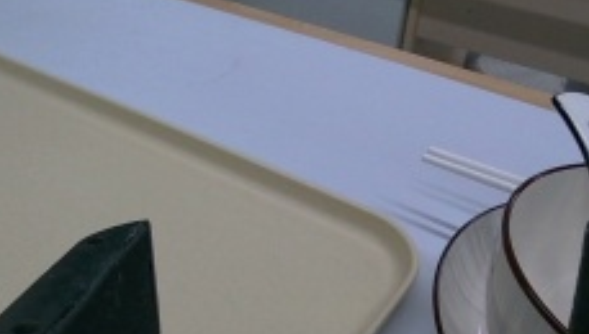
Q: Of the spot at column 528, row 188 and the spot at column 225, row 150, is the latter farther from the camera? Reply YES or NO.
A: YES.
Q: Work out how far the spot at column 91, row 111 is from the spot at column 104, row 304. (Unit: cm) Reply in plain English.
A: That's roughly 28.5 cm.
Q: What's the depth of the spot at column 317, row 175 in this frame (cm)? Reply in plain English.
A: 30.5 cm or so.
